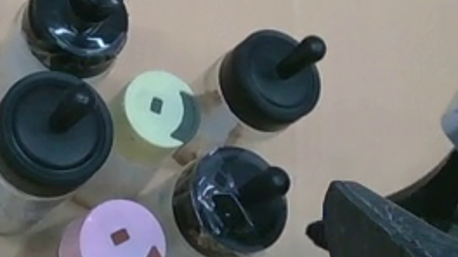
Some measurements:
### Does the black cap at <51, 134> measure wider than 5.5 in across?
no

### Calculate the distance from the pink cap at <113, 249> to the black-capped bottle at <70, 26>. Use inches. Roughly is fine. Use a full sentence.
In the real scene, the pink cap at <113, 249> and the black-capped bottle at <70, 26> are separated by 5 in, point to point.

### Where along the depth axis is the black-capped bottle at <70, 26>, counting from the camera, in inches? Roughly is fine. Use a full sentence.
Looking through the camera, the black-capped bottle at <70, 26> is about 14 in away.

